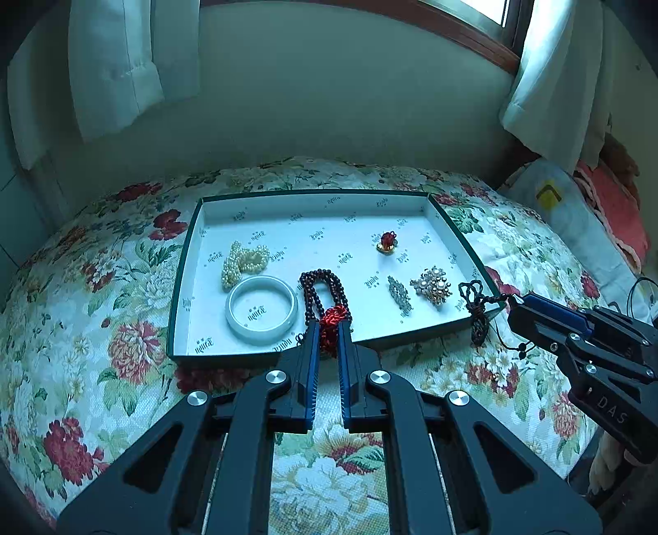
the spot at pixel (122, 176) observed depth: 38.1 cm
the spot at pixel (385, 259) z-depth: 29.6 cm
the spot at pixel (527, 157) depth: 56.6 cm
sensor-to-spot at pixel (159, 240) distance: 27.7 cm
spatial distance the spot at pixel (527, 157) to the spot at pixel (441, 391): 79.1 cm
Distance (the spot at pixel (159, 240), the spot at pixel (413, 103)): 57.9 cm
